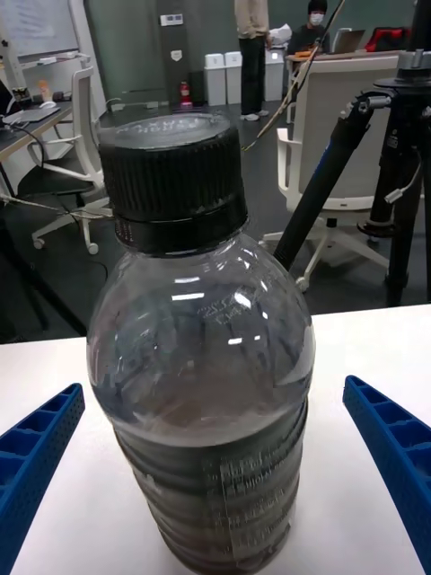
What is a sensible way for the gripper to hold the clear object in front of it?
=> Gently, around its sides.
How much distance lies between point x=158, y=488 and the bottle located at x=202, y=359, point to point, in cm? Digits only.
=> 5.5
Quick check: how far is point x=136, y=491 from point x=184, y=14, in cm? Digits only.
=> 631.9
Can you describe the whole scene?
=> A clear plastic bottle with a black cap stands on a white table between two blue gripper fingers. Behind it is an office or lab space with light-coloured swivel chairs, a black tripod and a desk on the left. Two people are partly visible in the background, near some white bins.
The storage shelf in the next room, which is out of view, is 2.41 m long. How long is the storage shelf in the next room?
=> The storage shelf is 2.41 m long.
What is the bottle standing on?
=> A white tabletop.
